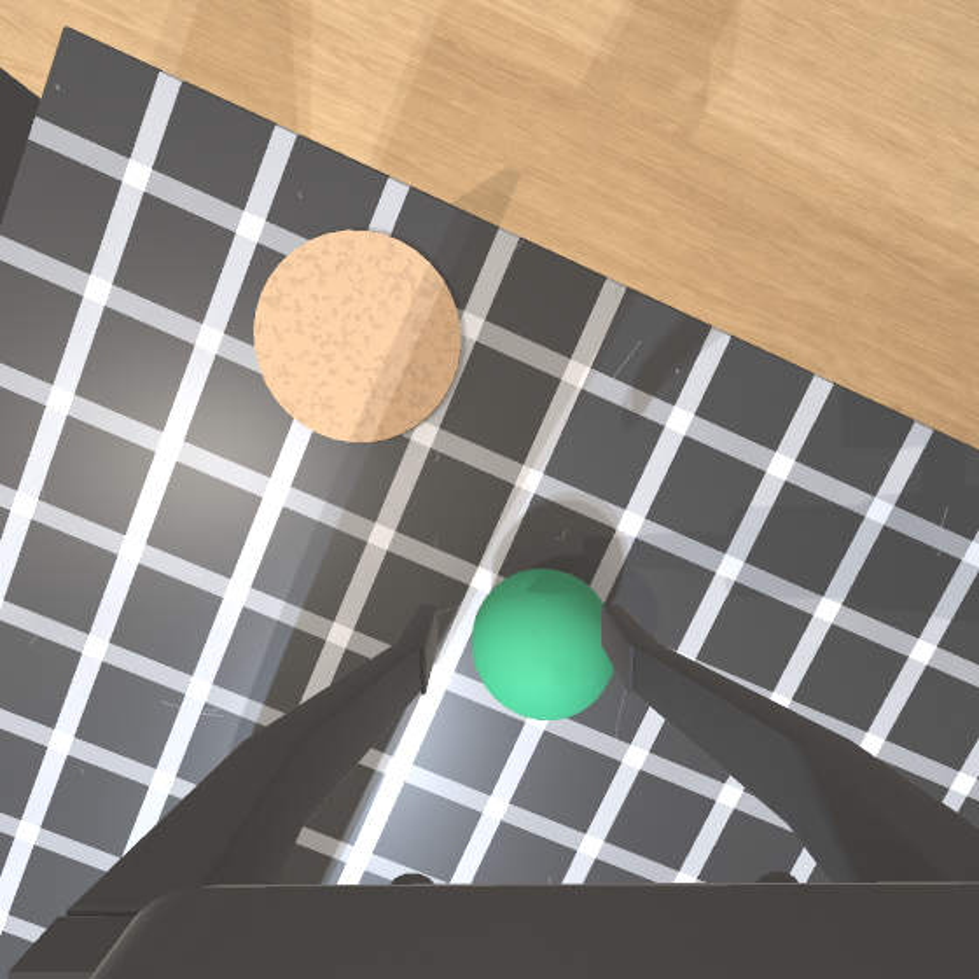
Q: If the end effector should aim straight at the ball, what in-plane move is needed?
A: Right by 0.011 m / down by 0.023 m.
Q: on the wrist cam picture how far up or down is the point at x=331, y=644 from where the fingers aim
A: Down by 0.053 m.
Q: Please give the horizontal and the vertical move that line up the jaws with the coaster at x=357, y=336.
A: Left by 0.075 m / up by 0.108 m.
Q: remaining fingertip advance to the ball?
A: 0.037 m.
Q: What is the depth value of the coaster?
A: 0.229 m.
